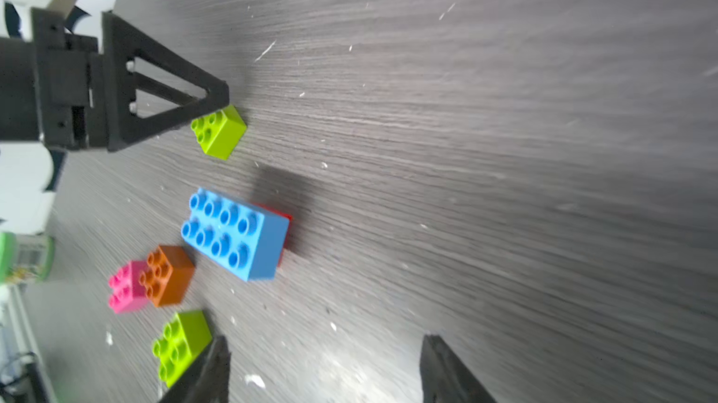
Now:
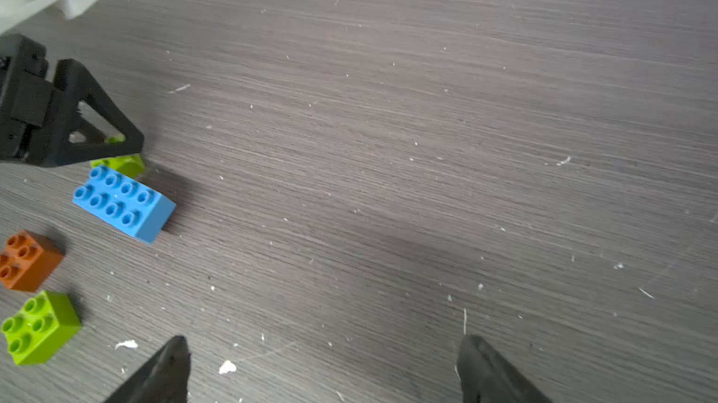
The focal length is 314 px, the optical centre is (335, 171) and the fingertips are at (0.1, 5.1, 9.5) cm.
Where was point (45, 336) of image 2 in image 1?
[182, 364]
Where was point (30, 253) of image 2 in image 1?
[163, 271]
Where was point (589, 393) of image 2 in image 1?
out of view
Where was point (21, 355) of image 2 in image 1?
[168, 380]
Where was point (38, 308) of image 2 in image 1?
[174, 333]
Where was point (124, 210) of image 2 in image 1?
[229, 246]
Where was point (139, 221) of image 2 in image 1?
[247, 259]
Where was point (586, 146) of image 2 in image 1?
out of view
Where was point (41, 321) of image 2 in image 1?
[176, 350]
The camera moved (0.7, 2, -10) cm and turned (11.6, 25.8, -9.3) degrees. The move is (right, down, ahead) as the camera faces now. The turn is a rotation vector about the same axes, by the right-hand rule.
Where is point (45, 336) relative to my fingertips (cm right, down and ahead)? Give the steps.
Match in image 1: (182, 364)
Lens distortion: small
With the camera's turn undone = (182, 364) rotated by (-11.6, -25.8, 9.3) degrees = (-218, 553)
Shift in x = -218 - 45 = -263 px
Pixels from centre = -218 - 335 = -553 px
Depth = (focal length * move right - pixels from centre * move ahead) / shift = (314 * 0.7 - (-553) * (-10)) / (-263) = (219.8 - 5530) / (-263) = -5310.2 / (-263) = 20.2 cm
Right of the camera: about -18.7 cm
Down from the camera: about 9.9 cm
Offset = (right, down, depth) - fingertips = (-18.7, 9.9, 20.2) - (0.1, 5.1, 9.5) = (-18.8, 4.8, 10.7) cm
Would closing now pinch that exact spot? no
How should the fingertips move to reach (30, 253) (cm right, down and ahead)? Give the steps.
Match in image 1: (163, 271)
Lens distortion: small
With the camera's turn undone = (163, 271) rotated by (-11.6, -25.8, 9.3) degrees = (-188, 364)
Shift in x = -188 - 30 = -218 px
Pixels from centre = -188 - 335 = -523 px
Depth = (focal length * move right - pixels from centre * move ahead) / shift = (314 * 0.7 - (-523) * (-10)) / (-218) = (219.8 - 5230) / (-218) = -5010.2 / (-218) = 23.0 cm
Right of the camera: about -22.4 cm
Down from the camera: about 5.6 cm
Offset = (right, down, depth) - fingertips = (-22.4, 5.6, 23.0) - (0.1, 5.1, 9.5) = (-22.5, 0.5, 13.5) cm
Would closing now pinch that exact spot? no
